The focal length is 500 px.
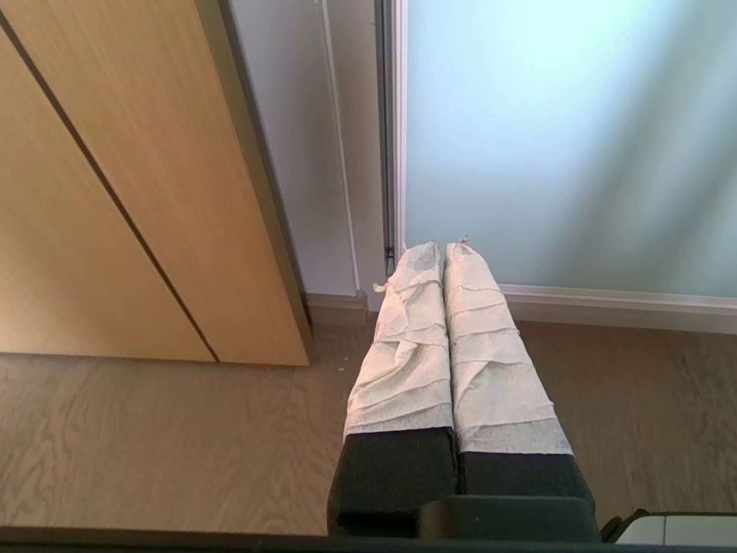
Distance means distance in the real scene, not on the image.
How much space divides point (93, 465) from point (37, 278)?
29.9cm

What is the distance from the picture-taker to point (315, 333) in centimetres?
87.9

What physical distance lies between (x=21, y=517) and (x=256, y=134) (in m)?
0.654

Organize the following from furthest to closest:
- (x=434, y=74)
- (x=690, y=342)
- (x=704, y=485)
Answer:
(x=690, y=342), (x=704, y=485), (x=434, y=74)

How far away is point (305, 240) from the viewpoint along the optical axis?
73.8 cm

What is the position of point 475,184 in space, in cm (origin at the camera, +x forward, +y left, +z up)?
(66.4, -14.4, 12.3)

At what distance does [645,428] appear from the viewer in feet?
2.457

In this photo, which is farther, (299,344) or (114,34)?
(299,344)

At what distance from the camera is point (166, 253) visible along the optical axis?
60.4 cm

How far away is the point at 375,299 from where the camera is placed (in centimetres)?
84.4

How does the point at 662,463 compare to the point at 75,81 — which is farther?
the point at 662,463

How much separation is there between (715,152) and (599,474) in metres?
0.468

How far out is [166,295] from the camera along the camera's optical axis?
0.679m

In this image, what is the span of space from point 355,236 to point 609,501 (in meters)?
0.531

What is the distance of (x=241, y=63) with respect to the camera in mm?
449

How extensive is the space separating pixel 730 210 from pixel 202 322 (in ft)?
2.464

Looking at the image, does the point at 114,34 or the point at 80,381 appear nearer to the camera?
the point at 114,34

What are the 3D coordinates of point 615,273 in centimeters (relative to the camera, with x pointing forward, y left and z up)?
(77.5, -39.4, 0.4)

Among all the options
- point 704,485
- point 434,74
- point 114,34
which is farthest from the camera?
point 704,485

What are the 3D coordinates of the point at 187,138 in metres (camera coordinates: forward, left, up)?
(0.461, 0.165, 0.126)

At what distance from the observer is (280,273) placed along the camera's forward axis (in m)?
0.621

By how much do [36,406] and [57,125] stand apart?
0.563 metres

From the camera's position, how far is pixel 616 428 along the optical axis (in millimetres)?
753
